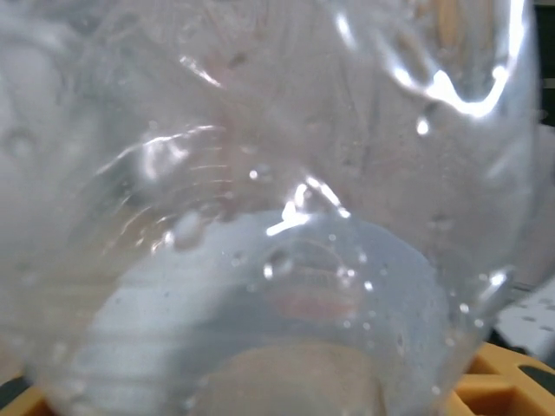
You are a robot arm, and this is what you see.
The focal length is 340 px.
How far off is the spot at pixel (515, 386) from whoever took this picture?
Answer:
Approximately 2.2 inches
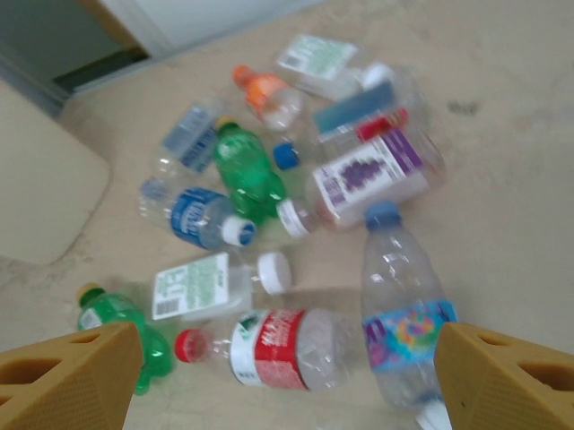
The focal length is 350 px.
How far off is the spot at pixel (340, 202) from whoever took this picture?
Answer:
Approximately 12.9 inches
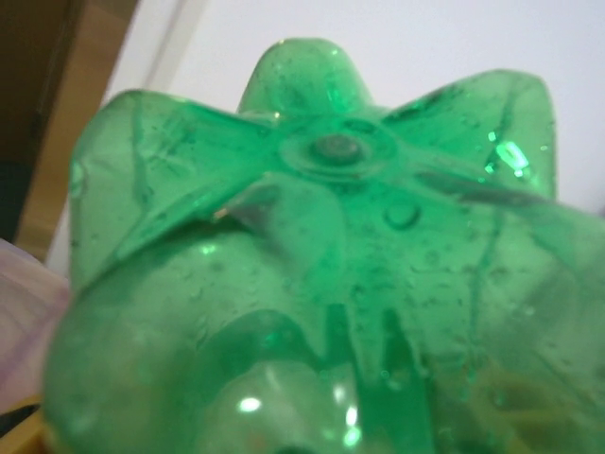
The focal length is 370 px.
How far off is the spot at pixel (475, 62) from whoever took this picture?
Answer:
Approximately 21.3 inches
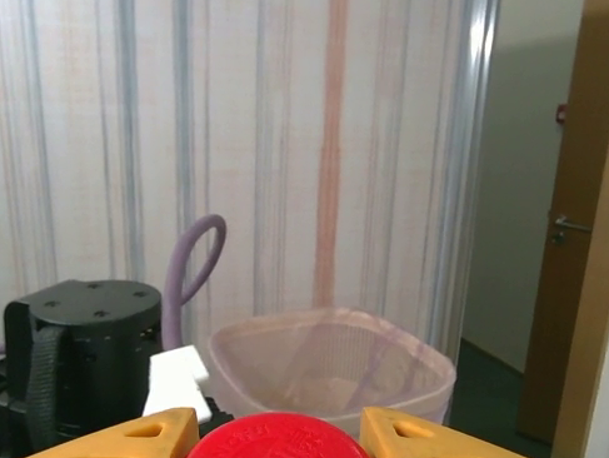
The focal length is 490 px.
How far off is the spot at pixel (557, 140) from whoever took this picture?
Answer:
Approximately 97.2 inches
